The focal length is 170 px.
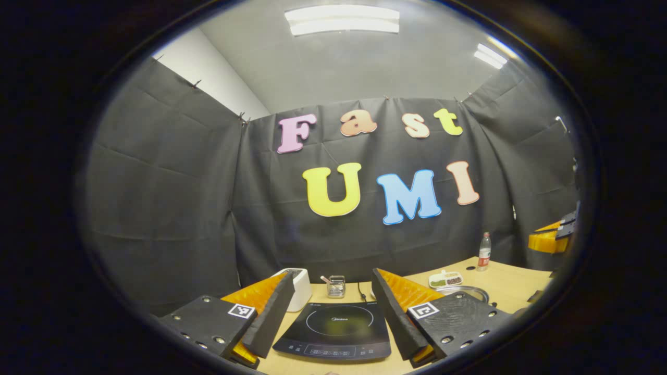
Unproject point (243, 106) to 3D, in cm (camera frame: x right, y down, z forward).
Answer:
(-128.3, -137.4, 182.1)

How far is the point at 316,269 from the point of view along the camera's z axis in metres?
0.90

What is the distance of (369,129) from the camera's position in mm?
1062

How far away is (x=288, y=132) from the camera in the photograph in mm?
1143

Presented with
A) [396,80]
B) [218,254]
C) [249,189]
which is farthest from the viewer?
[396,80]

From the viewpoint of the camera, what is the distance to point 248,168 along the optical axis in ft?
3.56

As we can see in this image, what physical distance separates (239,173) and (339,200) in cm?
75.6

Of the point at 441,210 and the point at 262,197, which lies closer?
the point at 441,210

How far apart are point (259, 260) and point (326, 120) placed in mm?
1214

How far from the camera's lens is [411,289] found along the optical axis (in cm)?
9.9

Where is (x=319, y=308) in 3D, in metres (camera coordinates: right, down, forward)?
(-0.053, 0.511, 0.495)

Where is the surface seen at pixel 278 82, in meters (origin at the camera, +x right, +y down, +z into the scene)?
(-0.873, -1.951, 1.984)

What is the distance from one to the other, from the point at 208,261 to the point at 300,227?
63.2cm

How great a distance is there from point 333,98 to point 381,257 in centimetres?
271.5

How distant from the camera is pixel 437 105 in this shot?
1021mm

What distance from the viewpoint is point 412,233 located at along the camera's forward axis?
868mm

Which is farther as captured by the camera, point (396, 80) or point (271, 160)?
point (396, 80)

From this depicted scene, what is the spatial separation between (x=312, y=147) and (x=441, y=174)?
0.88 meters

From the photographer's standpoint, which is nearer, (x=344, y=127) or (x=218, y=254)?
(x=218, y=254)

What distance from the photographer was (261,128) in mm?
1185

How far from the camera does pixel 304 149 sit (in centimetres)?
108.7

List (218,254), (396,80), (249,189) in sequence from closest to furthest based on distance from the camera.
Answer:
(218,254) < (249,189) < (396,80)

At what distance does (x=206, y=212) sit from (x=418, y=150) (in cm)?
141.1
